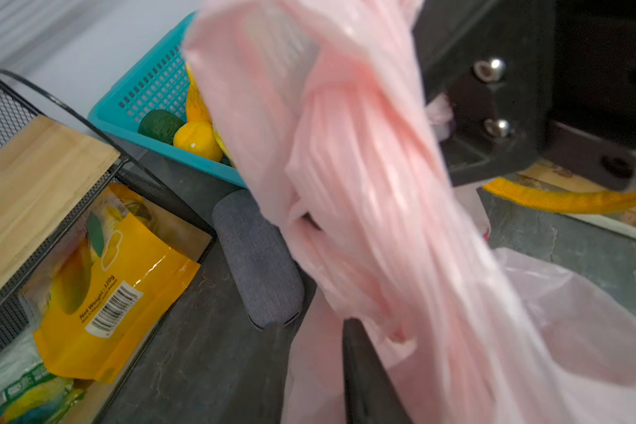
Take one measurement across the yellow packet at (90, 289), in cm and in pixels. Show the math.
True size: about 11.0 cm
Opposite edges: (59, 265), (146, 333)
Apparent size = sqrt((146 - 59)^2 + (333 - 265)^2) = 110 px
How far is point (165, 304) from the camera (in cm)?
29.2
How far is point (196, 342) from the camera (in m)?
0.311
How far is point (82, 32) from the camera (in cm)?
41.9
